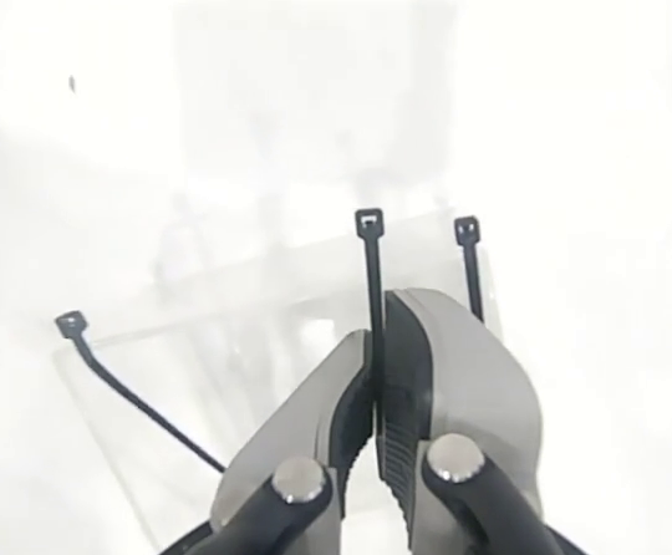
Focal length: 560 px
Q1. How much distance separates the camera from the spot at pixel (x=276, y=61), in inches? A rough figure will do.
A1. 6 in.

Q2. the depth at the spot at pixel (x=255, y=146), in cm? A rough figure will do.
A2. 15 cm.

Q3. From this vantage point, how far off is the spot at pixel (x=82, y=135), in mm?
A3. 152 mm.

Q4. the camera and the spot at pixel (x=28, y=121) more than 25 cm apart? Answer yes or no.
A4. No.

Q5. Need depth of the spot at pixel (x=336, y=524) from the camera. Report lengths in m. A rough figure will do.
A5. 0.08 m.

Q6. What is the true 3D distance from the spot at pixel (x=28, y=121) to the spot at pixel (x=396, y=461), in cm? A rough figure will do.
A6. 13 cm.

